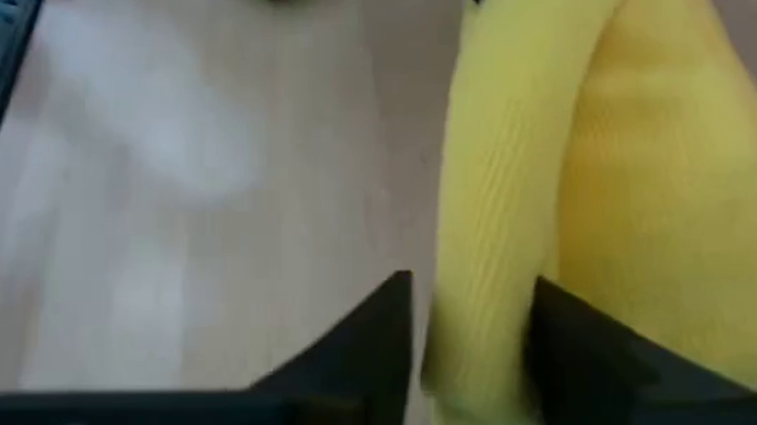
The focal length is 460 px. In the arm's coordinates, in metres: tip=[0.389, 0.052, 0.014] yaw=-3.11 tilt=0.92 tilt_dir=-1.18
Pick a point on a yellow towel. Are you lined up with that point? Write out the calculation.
Yellow towel: at (625, 191)
Going straight down, the gripper lands at: (482, 294)
Error right in the image: about 0.036 m
Error up in the image: about 0.024 m
Image right, in the arm's axes = (cos(yaw), sin(yaw)) = (cos(-3.11), sin(-3.11)) = (-1.000, -0.032)
Image up, in the arm's axes = (-sin(yaw), cos(yaw)) = (0.032, -1.000)
Move = error right * image right + error up * image up = 0.036 * (-1.000, -0.032) + 0.024 * (0.032, -1.000) = (-0.035, -0.025) m
Goal = tip + move = (0.389, 0.052) + (-0.035, -0.025) = (0.354, 0.027) m
Distance to move = sqrt((-0.035)^2 + (-0.025)^2) = 0.043 m
Lined up (within 0.02 m)? 0.043 >= 0.02, so no
